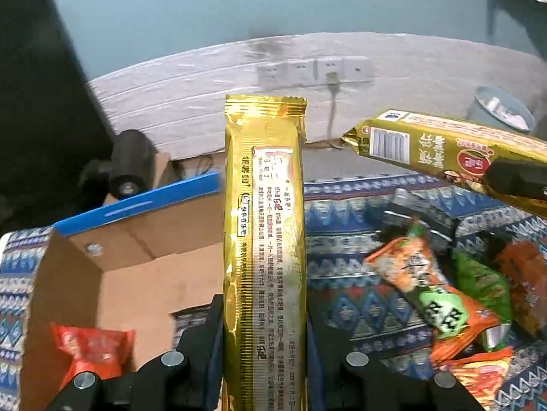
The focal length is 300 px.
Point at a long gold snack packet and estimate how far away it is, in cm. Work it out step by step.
Location: (264, 268)
Endpoints: (224, 311), (306, 311)
Apparent span = 306 − 224 = 82 px
Real span ≈ 2.9 cm
Distance from the camera = focal length × real span / apparent span = 300 × 2.9 / 82 = 10.6 cm
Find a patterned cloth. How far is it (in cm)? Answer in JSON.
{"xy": [360, 311], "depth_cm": 29.5}
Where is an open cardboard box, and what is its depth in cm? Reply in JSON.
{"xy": [149, 278], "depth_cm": 36.2}
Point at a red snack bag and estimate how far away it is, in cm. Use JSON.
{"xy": [96, 350], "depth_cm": 25.6}
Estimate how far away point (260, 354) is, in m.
0.094
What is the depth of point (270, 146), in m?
0.123
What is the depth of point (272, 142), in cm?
12.4
